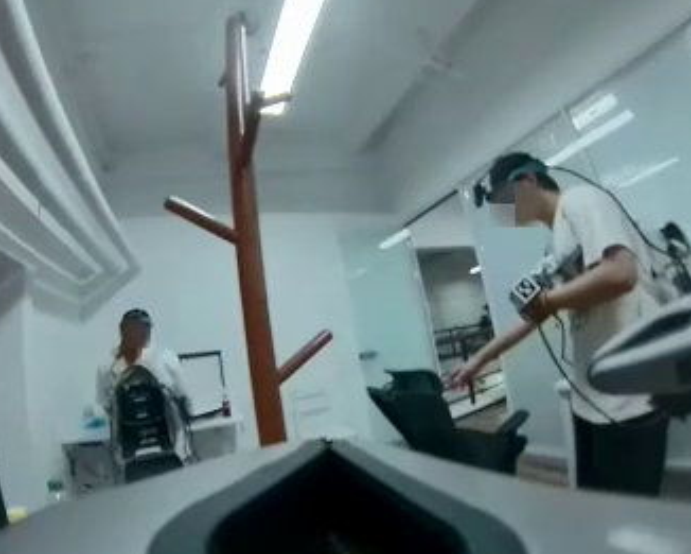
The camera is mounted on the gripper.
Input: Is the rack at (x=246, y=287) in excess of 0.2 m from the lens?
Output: Yes.
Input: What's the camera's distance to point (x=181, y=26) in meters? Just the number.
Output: 1.71
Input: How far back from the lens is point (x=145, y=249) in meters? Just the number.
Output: 2.57
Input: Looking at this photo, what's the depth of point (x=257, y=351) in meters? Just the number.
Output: 0.35
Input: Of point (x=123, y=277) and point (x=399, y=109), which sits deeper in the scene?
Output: point (x=399, y=109)
